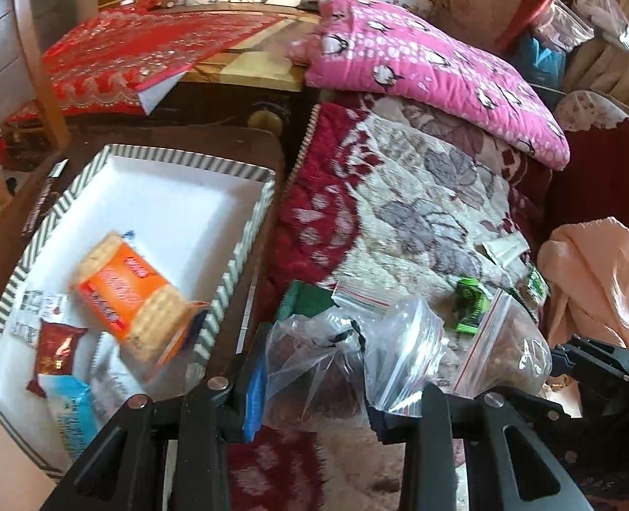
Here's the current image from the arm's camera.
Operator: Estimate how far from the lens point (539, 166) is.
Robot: 16.4 in.
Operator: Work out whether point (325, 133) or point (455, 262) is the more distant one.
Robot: Point (325, 133).
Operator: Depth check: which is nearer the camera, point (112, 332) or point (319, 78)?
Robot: Point (112, 332).
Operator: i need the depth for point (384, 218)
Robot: 12.1 in.
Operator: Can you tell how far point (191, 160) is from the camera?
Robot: 10.1 in.
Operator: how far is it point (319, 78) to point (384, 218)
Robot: 11.3 in.
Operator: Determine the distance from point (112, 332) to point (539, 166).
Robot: 28.1 in.
